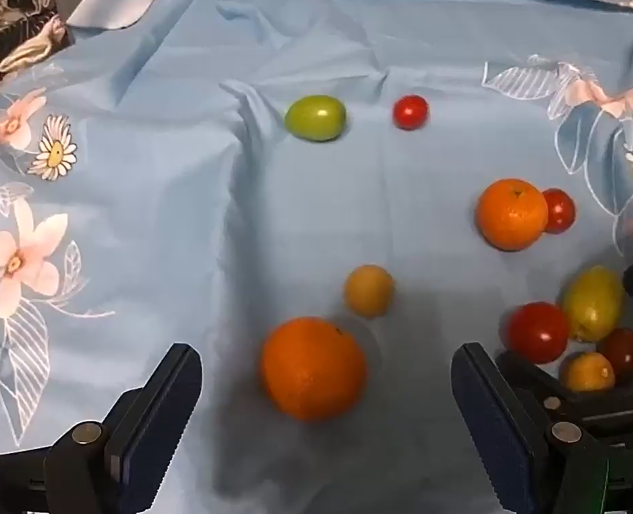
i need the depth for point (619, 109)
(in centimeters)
Approximately 25 cm
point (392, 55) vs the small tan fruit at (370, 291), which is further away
Point (392, 55)
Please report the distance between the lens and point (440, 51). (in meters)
Approximately 0.35 m
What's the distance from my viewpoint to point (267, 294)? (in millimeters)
Approximately 216 mm
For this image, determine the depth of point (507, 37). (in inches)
Approximately 15 in
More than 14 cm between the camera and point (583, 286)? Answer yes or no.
Yes
